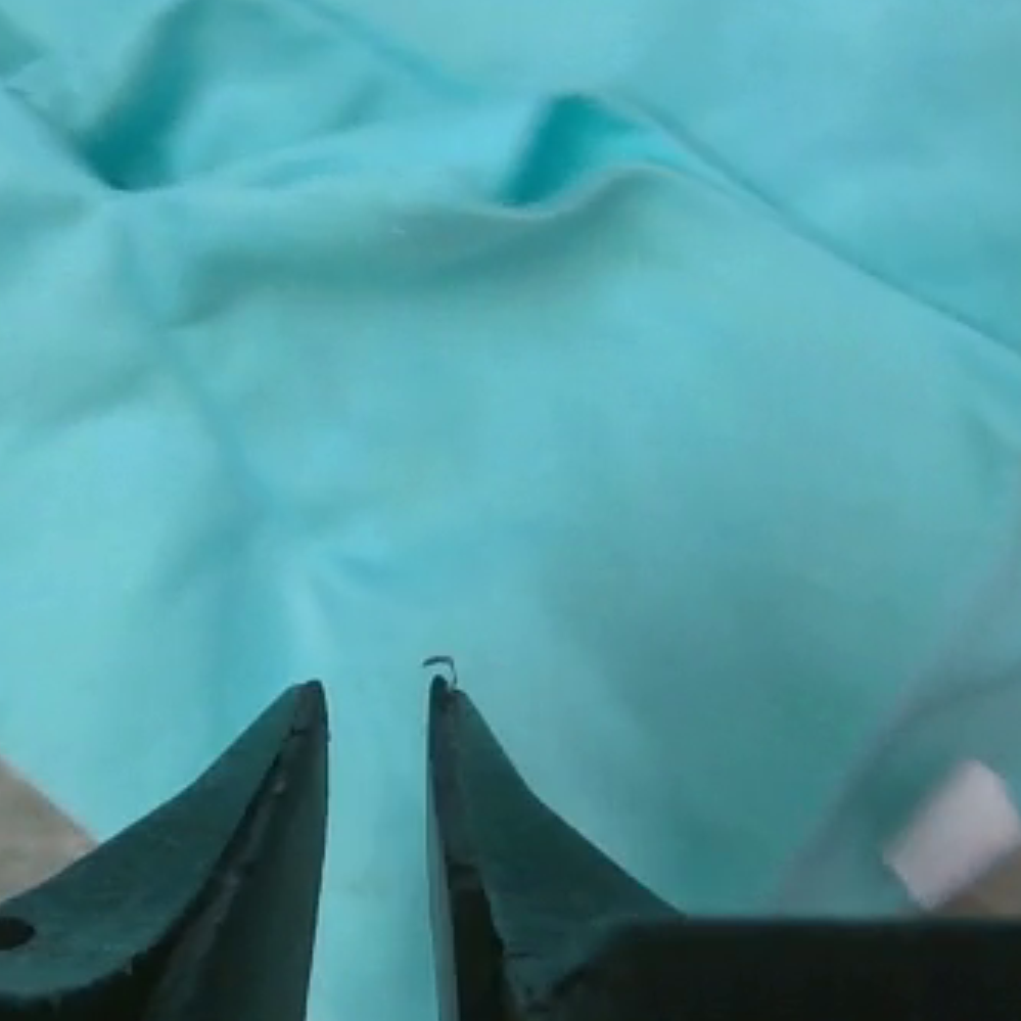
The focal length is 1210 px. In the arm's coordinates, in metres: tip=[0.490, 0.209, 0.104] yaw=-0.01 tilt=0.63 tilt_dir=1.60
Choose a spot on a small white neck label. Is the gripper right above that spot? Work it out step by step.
Small white neck label: pixel (967, 829)
Spot straight below the gripper: (401, 576)
Gap right in the picture ≈ 0.109 m
Gap up in the picture ≈ -0.052 m
Picture right, in the arm's axes = (cos(yaw), sin(yaw)) = (cos(-0.01), sin(-0.01)) = (1.000, -0.010)
Picture up, in the arm's axes = (-sin(yaw), cos(yaw)) = (0.010, 1.000)
Move = gap right × picture right + gap up × picture up = 0.109 × (1.000, -0.010) + (-0.052) × (0.010, 1.000) = (0.108, -0.053) m
Goal = tip + move = (0.490, 0.209) + (0.108, -0.053) = (0.598, 0.156) m
Distance to move = √(0.108² + (-0.053)²) = 0.120 m
Lined up (within 0.02 m)? 0.120 ≥ 0.02, so no
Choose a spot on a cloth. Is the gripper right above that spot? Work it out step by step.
Cloth: pixel (648, 280)
Spot straight below the gripper: (401, 576)
Gap right in the picture ≈ 0.041 m
Gap up in the picture ≈ 0.051 m
Picture right, in the arm's axes = (cos(yaw), sin(yaw)) = (cos(-0.01), sin(-0.01)) = (1.000, -0.010)
Picture up, in the arm's axes = (-sin(yaw), cos(yaw)) = (0.010, 1.000)
Move = gap right × picture right + gap up × picture up = 0.041 × (1.000, -0.010) + 0.051 × (0.010, 1.000) = (0.042, 0.051) m
Goal = tip + move = (0.490, 0.209) + (0.042, 0.051) = (0.532, 0.260) m
Distance to move = √(0.042² + 0.051²) = 0.066 m
Lined up (within 0.02 m)? 0.066 ≥ 0.02, so no
